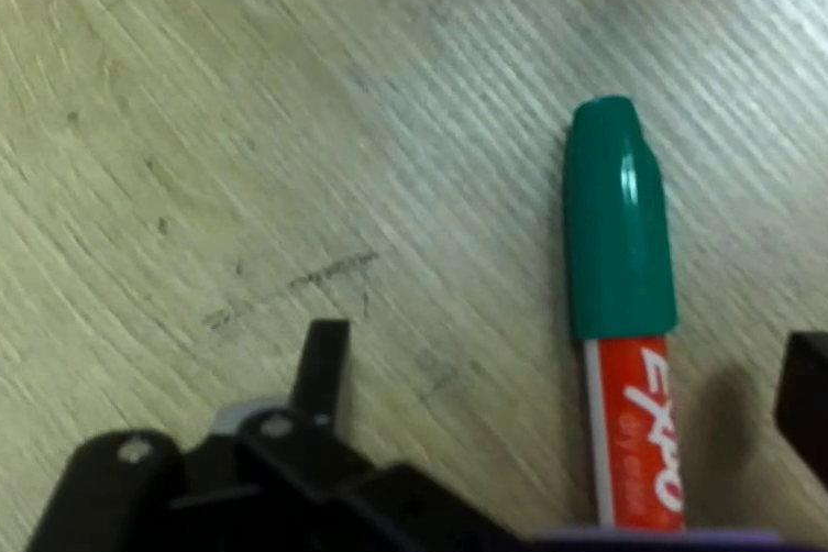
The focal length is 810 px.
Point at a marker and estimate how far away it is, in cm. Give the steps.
Pixel: (614, 188)
Endpoints: (572, 319), (676, 310)
Apparent size = sqrt((676 - 572)^2 + (319 - 310)^2) = 104 px
Physical size: about 2.1 cm
Depth = focal length * physical size / apparent size = 810 * 2.1 / 104 = 16.4 cm
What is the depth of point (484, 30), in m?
0.18
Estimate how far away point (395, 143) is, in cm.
18.4
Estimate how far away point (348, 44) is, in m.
0.19
